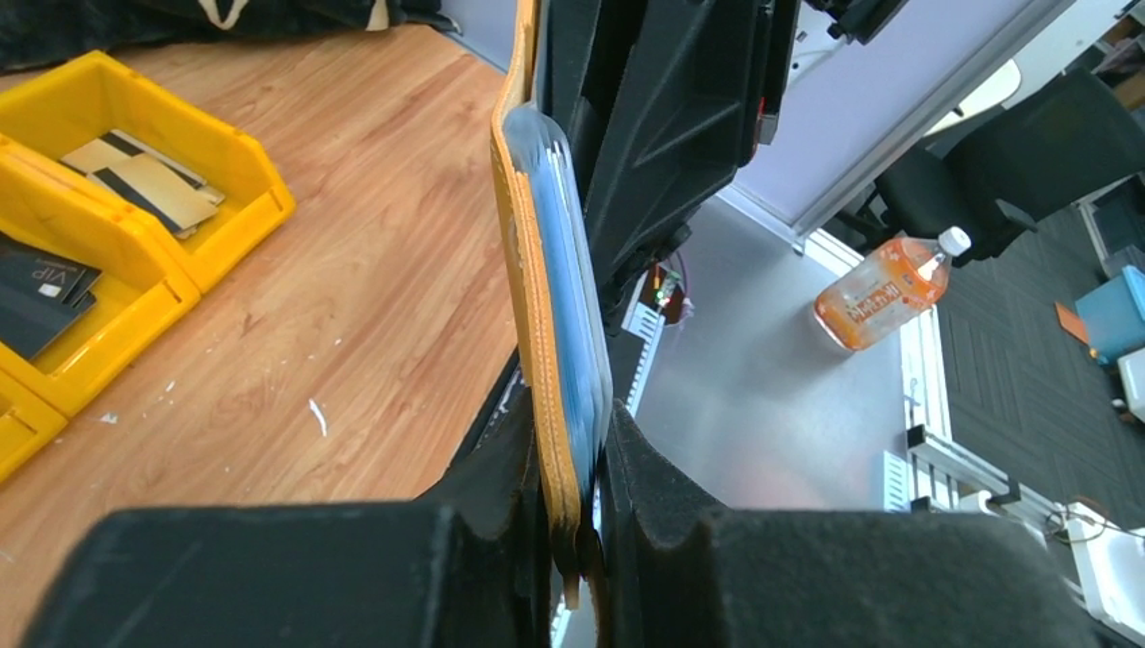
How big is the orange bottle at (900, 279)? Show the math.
Actual size ≈ 20.1 cm
Opposite edges: (830, 334), (963, 232)
Apparent size = √((963 - 830)² + (334 - 232)²) = 168 px
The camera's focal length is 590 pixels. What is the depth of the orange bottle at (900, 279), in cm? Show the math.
Depth = focal length × actual size / apparent size = 590 × 20.1 / 168 = 70.6 cm
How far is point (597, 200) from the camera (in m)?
0.14
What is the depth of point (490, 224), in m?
0.65
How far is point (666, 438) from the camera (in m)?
0.61
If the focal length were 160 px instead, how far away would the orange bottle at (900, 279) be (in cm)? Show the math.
Depth = focal length × actual size / apparent size = 160 × 20.1 / 168 = 19.1 cm
